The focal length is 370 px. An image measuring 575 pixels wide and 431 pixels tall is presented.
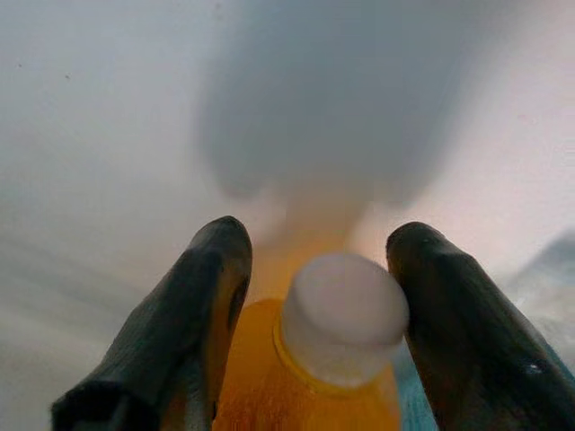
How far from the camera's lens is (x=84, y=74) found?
0.107 metres

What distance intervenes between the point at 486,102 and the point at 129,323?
0.334 ft

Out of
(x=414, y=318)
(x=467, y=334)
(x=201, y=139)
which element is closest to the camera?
(x=467, y=334)

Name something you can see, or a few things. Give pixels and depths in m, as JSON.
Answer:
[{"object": "white cap", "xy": [342, 313], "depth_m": 0.077}, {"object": "orange bottle", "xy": [305, 395], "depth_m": 0.084}]

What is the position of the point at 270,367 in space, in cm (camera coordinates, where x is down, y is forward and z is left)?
(3.8, 8.7, 0.4)

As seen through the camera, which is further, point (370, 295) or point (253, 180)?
point (253, 180)

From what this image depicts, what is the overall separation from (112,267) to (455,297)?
0.136m

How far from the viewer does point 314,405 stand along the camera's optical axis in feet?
0.274

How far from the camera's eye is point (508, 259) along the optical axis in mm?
121

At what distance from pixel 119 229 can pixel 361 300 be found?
0.334ft

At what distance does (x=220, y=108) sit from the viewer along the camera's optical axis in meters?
0.109

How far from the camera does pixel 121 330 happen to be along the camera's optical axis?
0.202 feet

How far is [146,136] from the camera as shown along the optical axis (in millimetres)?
117

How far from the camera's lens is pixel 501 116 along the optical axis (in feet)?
0.329

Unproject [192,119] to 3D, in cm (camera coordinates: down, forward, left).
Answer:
(-2.8, 11.2, 2.9)

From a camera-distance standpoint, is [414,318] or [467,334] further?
[414,318]

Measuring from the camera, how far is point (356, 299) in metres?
0.080
